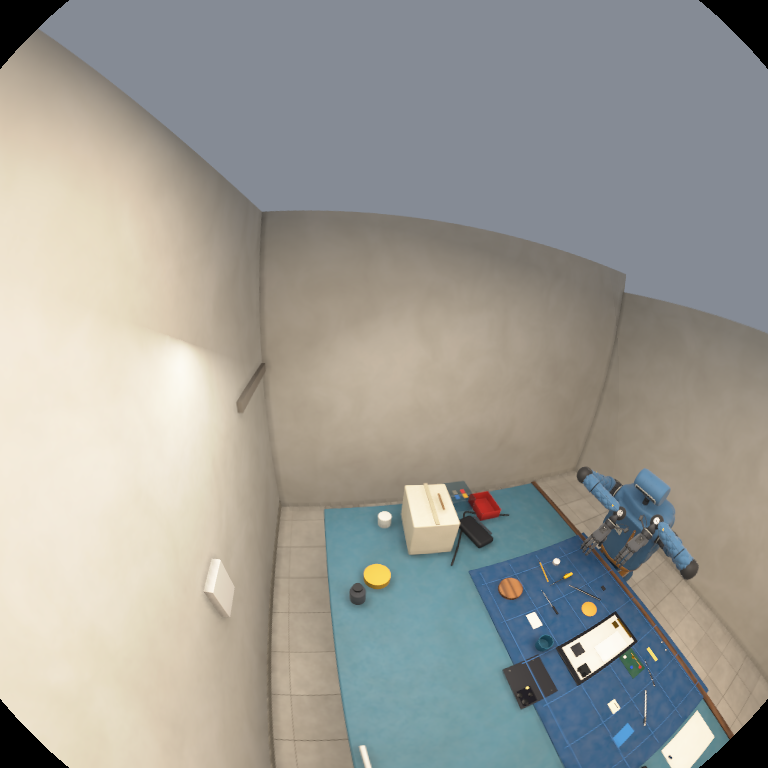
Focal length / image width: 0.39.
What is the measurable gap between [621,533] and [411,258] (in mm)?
2189

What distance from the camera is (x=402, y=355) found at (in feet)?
7.096

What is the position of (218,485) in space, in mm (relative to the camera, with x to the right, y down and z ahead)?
(-664, 408, 1028)

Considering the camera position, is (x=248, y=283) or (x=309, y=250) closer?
(x=248, y=283)

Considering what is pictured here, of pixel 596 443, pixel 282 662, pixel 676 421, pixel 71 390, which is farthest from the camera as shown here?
pixel 596 443

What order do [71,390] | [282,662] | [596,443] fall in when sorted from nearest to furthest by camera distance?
[71,390] < [282,662] < [596,443]

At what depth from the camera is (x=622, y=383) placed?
8.037ft

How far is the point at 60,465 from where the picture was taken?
26.1 cm

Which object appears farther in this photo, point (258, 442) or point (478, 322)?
point (478, 322)

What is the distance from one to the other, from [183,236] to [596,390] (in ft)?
11.846

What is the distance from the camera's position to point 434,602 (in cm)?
103.6

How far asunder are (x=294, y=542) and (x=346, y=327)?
172.2 centimetres

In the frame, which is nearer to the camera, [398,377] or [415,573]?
[415,573]

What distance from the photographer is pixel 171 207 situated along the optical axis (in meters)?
0.574

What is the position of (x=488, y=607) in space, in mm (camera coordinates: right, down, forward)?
(451, 964, 985)

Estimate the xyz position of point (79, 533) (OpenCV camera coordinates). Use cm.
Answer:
(-51.5, 25.3, 26.9)

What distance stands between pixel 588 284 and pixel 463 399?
1.653 metres

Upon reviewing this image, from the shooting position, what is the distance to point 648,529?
0.846 m

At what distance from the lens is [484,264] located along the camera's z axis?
202.1cm

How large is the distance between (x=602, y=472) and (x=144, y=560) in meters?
3.795

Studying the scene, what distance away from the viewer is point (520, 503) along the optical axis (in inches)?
64.72

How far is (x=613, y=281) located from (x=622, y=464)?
190.4cm

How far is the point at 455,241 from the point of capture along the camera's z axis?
1924mm
